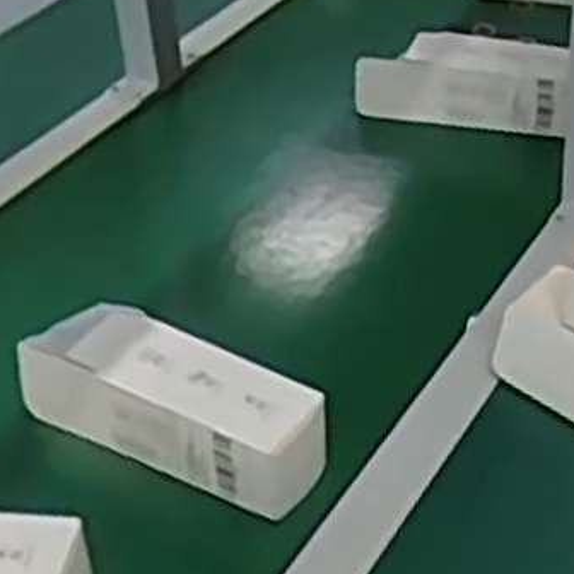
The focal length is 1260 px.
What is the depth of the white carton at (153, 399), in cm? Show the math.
Edges: (23, 338), (324, 470)
True size ≈ 20.6 cm
Size in the image = √((324 − 23)² + (470 − 338)²) = 329 px
Distance = focal length × true size ÷ size in the image = 1260 × 20.6 ÷ 329 = 78.9 cm
